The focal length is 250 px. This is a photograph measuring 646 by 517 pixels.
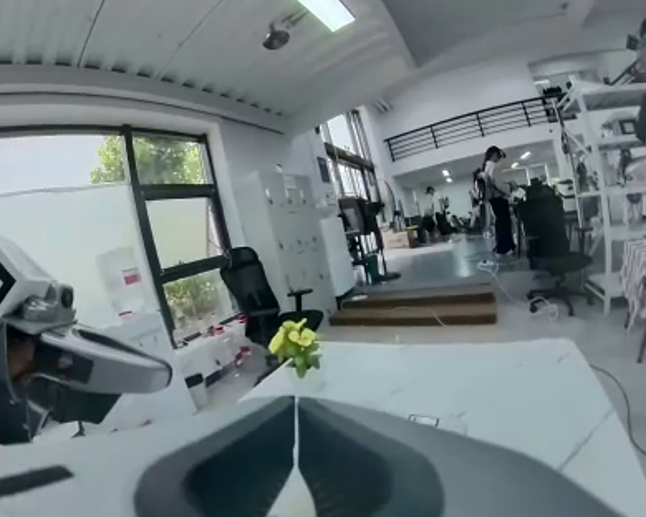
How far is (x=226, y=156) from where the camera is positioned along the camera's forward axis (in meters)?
2.603

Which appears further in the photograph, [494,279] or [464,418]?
[494,279]

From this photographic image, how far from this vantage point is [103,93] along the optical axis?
1.440 m

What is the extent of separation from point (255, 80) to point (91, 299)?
2736mm

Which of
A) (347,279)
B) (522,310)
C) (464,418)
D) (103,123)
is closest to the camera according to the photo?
(464,418)

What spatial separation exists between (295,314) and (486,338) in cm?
163.1

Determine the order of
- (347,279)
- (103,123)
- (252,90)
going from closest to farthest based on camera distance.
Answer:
(103,123)
(252,90)
(347,279)

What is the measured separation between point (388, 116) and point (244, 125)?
3.265 meters

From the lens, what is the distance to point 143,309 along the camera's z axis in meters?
1.469

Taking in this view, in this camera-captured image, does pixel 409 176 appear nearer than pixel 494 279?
No

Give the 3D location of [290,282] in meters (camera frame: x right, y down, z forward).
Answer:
(-0.329, 0.244, 2.514)

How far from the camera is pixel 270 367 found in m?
2.138

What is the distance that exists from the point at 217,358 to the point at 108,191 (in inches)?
72.89

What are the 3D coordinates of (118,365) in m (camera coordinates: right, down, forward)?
(-0.150, 0.077, 0.139)

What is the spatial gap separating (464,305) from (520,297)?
0.726 meters

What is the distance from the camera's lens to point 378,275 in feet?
12.538

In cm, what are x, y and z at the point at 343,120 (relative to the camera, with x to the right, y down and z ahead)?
(45.5, -283.7, 484.1)

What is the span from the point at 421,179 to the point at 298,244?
3.538m

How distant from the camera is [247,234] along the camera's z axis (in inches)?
104.00

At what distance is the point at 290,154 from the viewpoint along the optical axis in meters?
3.581

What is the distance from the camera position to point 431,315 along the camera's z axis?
7.791 ft

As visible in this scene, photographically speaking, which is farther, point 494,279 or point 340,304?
point 340,304

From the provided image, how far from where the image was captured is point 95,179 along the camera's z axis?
168.8 centimetres
